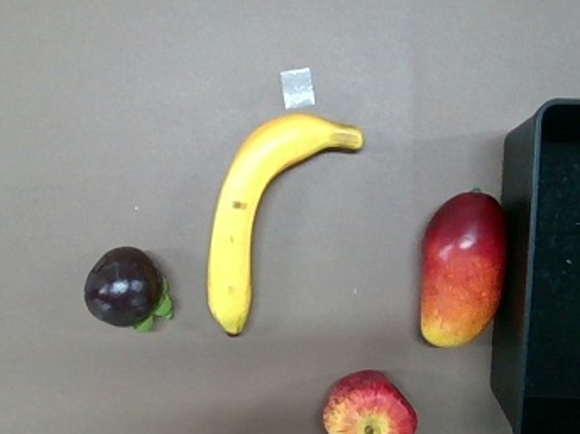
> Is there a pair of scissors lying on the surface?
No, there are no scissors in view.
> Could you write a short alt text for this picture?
Several fruits, including a curved yellow banana, lie spread out on a grayish-brown surface beside a black container.
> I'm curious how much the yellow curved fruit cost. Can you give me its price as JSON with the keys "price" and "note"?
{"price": null, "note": "The price can't be told from the photo."}
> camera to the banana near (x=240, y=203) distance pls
19.6 inches.
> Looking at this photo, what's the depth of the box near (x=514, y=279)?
18.3 inches or so.
